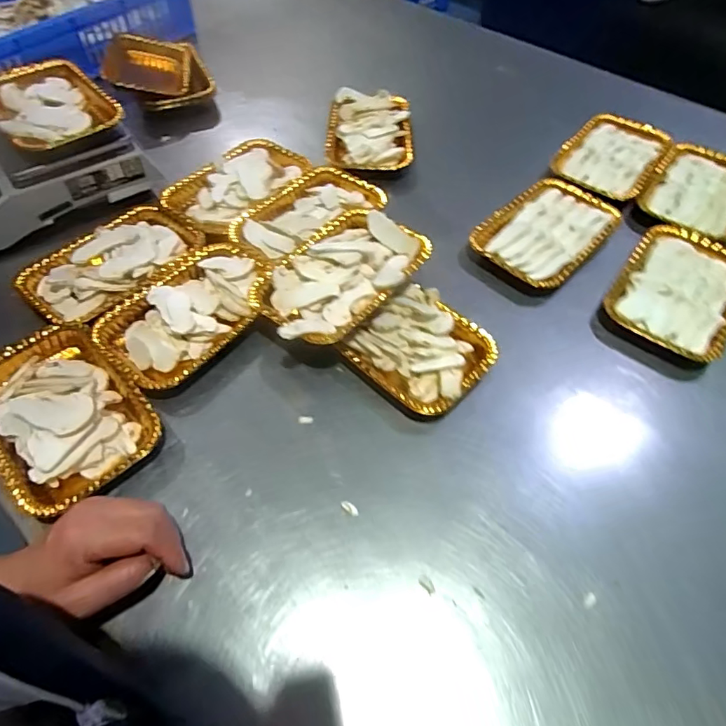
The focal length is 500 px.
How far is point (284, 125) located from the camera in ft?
2.567

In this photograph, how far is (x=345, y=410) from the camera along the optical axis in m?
0.488

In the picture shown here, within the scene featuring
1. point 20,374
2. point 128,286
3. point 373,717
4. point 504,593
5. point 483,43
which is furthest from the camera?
point 483,43

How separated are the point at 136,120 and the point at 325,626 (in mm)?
737

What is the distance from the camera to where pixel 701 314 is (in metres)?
0.536

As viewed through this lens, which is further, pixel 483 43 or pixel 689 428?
pixel 483 43

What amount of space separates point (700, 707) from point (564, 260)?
16.57 inches

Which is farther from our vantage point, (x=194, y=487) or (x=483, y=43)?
(x=483, y=43)

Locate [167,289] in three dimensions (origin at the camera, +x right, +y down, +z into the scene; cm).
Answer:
(-21.0, -7.9, 53.2)

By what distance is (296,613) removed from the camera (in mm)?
388

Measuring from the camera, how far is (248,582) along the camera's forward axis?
0.398m

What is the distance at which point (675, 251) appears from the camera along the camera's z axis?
0.595m

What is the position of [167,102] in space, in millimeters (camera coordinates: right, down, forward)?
(-300, -398, 745)

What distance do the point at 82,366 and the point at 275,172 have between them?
1.143 ft

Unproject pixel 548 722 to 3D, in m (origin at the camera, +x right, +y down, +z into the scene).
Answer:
(0.130, 0.252, 0.363)

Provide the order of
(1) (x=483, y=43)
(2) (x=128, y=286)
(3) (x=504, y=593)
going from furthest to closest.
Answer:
(1) (x=483, y=43), (2) (x=128, y=286), (3) (x=504, y=593)

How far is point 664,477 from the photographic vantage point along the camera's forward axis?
1.561 feet

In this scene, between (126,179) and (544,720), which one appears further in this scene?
(126,179)

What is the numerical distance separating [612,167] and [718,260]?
18.9 centimetres

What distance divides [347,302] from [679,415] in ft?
1.144

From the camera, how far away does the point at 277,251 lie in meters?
0.572

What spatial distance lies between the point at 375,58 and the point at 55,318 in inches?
34.90

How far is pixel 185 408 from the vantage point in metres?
0.480
